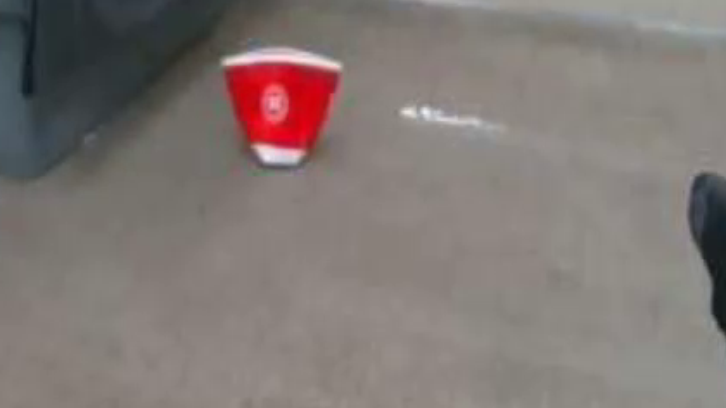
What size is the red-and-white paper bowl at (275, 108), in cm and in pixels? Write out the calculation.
Physical span ≈ 12.2 cm
Edges: (234, 108), (329, 108)
Apparent span = 329 - 234 = 95 px
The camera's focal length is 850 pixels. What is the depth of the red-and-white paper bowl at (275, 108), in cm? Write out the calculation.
Depth = focal length · physical span / apparent span = 850 · 12.2 / 95 = 109.2 cm
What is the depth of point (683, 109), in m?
1.23
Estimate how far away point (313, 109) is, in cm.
108.3
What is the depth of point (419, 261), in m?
0.93
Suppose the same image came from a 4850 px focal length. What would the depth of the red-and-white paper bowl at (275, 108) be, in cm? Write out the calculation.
Depth = focal length · physical span / apparent span = 4850 · 12.2 / 95 = 622.8 cm
